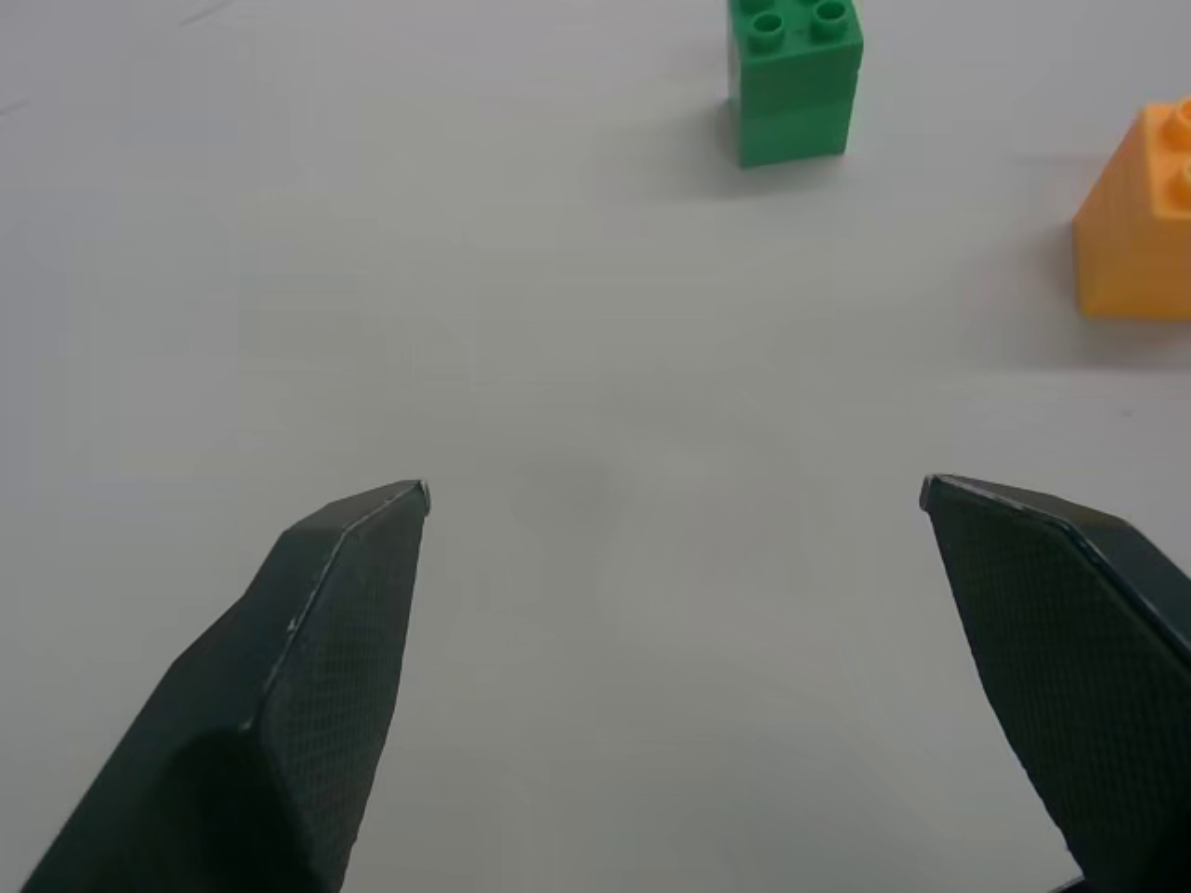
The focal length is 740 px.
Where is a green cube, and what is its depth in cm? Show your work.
Position in the image: (797, 77)
Edges: (730, 84), (856, 84)
Size in pixels = 856 − 730 = 126 px
Actual size ≈ 3.0 cm
Distance from the camera = focal length × actual size ÷ size in pixels = 740 × 3.0 ÷ 126 = 17.6 cm
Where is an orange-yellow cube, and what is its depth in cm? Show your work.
Position in the image: (1137, 220)
Edges: (1131, 123), (1131, 317)
Size in pixels = 317 − 123 = 194 px
Actual size ≈ 4.1 cm
Distance from the camera = focal length × actual size ÷ size in pixels = 740 × 4.1 ÷ 194 = 15.6 cm
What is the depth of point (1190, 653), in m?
0.058
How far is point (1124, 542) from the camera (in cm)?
6.9
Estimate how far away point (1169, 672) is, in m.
0.059
